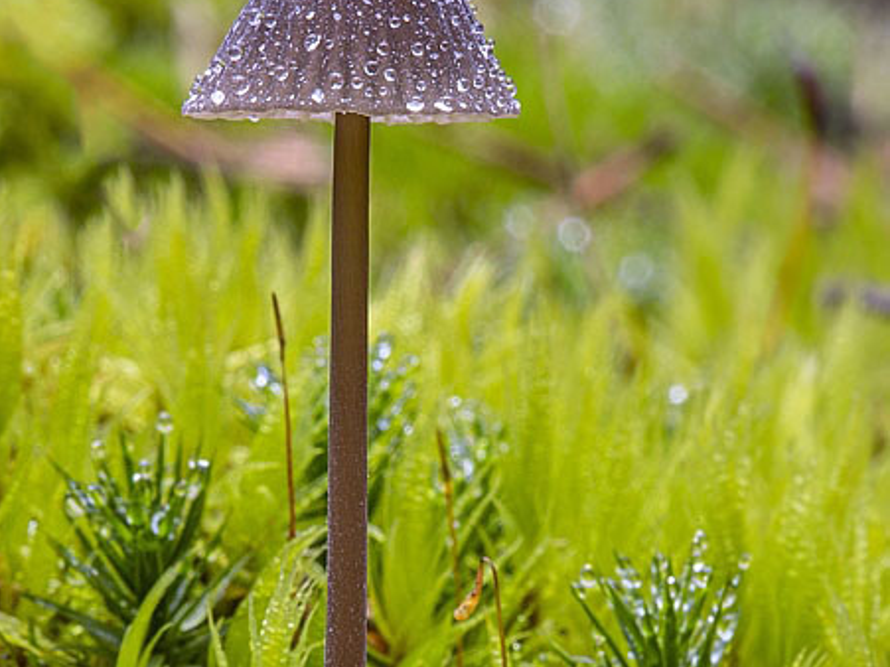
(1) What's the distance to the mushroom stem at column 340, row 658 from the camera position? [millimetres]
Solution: It's 103 millimetres away.
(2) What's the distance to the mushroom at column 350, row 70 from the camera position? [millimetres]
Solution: It's 95 millimetres away.
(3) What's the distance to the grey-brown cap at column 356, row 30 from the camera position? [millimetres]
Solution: It's 96 millimetres away.
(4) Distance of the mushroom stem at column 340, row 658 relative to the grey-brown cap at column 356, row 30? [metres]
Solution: Roughly 0.028 metres.
